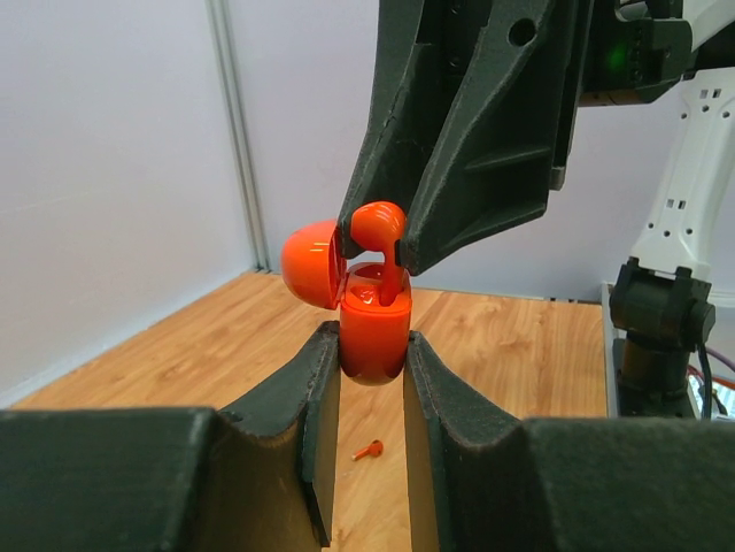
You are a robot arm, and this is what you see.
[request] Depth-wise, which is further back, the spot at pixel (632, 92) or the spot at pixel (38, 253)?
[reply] The spot at pixel (38, 253).
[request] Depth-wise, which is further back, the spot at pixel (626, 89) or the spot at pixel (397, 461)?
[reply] The spot at pixel (397, 461).
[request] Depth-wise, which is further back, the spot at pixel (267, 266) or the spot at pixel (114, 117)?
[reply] The spot at pixel (267, 266).
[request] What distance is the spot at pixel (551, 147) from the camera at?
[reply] ~161 millimeters.
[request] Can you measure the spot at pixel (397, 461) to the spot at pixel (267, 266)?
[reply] ~725 millimeters.
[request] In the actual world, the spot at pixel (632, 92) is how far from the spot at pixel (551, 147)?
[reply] ~138 millimeters.
